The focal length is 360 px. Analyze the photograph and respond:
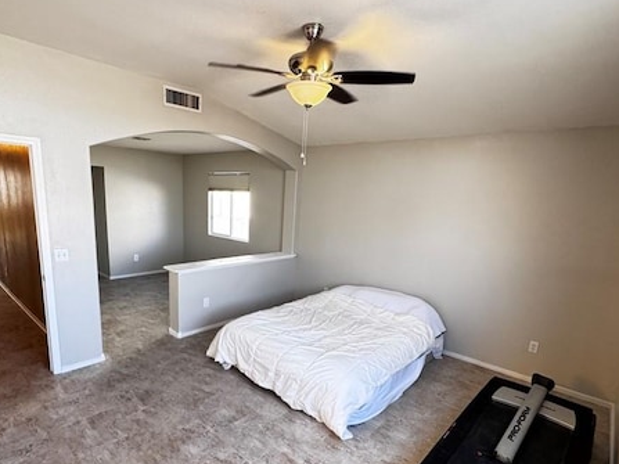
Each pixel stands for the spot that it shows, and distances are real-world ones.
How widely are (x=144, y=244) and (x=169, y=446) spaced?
5032 millimetres

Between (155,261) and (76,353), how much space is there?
12.7 feet

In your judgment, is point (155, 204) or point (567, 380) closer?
point (567, 380)

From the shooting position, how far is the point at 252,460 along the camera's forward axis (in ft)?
6.91

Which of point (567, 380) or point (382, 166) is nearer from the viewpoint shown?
point (567, 380)

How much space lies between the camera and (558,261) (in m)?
3.36

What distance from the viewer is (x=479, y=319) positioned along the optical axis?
3754 millimetres

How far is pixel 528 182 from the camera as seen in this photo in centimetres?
351

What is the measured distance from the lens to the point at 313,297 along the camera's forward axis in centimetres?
409

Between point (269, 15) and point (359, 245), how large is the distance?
2.85 metres

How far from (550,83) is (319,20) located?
1700 mm

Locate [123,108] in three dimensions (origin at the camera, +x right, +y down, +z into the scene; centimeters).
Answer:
(-164, -106, 316)

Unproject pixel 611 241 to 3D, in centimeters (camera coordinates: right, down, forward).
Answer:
(246, 11, 316)

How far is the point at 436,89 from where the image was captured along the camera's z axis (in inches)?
120

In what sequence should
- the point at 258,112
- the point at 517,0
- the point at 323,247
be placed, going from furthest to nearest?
the point at 323,247 → the point at 258,112 → the point at 517,0

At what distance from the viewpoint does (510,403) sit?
8.43ft

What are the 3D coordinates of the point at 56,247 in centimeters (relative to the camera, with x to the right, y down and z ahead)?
(-215, 14, 286)

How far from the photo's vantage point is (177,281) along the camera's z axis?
3.77 meters

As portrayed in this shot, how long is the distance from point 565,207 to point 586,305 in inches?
34.3

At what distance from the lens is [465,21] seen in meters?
2.25

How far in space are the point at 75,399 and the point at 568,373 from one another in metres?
4.26

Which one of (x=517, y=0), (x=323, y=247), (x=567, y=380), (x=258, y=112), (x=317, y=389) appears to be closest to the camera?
(x=517, y=0)

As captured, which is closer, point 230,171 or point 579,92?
point 579,92
